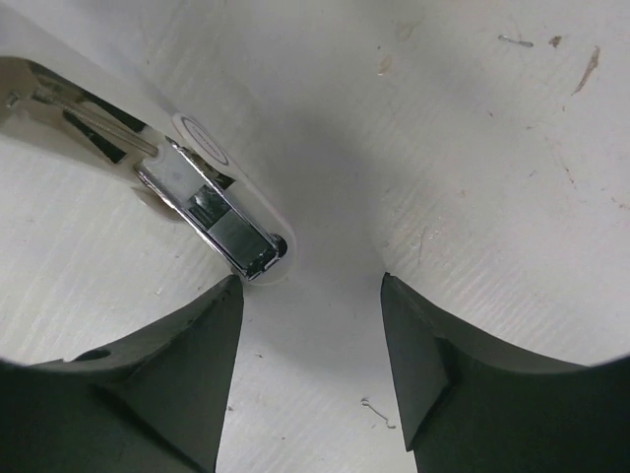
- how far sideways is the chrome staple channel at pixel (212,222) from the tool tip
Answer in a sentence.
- My estimate is 0.034 meters left.
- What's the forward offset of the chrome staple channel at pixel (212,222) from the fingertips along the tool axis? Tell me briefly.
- 0.006 meters in the pointing direction.
